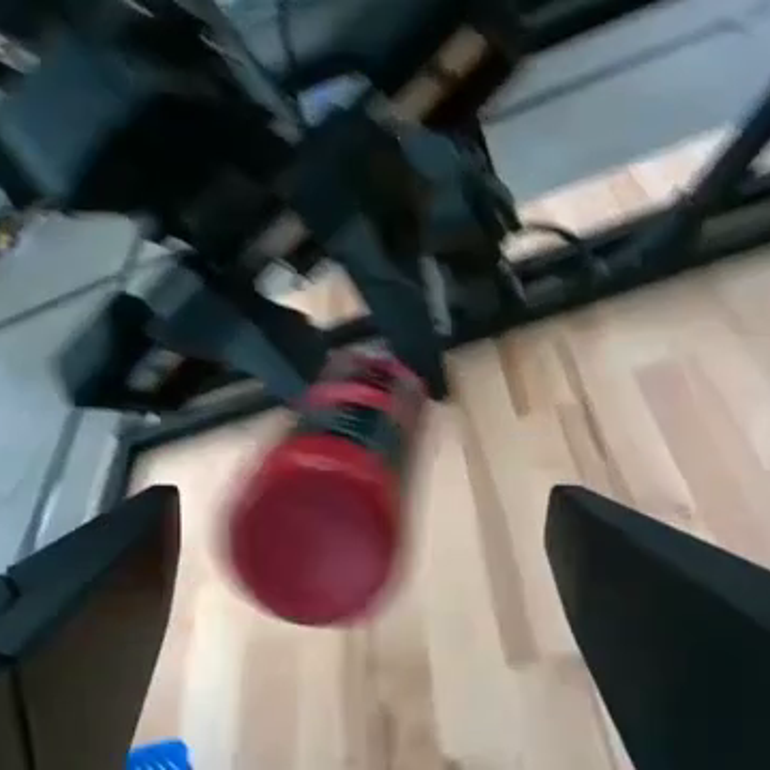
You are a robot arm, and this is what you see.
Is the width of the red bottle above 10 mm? yes
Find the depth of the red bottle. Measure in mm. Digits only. 117
